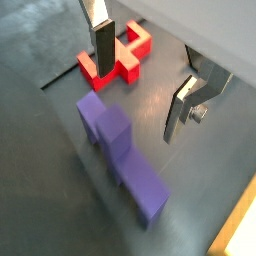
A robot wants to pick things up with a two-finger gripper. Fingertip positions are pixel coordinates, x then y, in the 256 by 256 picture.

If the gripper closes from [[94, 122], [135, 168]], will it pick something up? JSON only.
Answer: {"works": true}

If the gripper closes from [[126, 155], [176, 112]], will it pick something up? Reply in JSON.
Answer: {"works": false, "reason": "finger_hits_object"}

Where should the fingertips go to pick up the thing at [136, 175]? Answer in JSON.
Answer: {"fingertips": [[100, 176], [142, 127]]}

